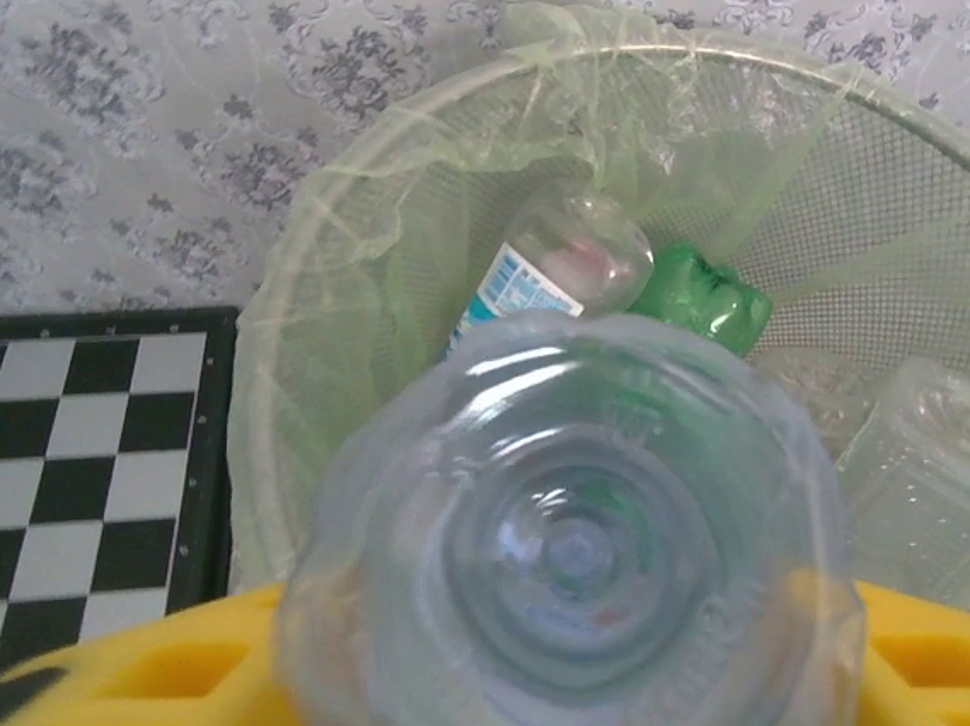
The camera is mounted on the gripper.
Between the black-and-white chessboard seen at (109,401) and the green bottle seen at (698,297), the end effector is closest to the green bottle.
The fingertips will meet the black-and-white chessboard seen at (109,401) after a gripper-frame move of 28 centimeters left, 13 centimeters down and 28 centimeters forward.
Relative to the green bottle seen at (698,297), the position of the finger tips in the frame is lower.
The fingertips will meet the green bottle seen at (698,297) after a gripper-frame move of 6 centimeters right, 3 centimeters down and 20 centimeters forward.
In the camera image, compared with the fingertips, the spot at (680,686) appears lower.
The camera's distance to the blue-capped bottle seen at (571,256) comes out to 27 centimeters.
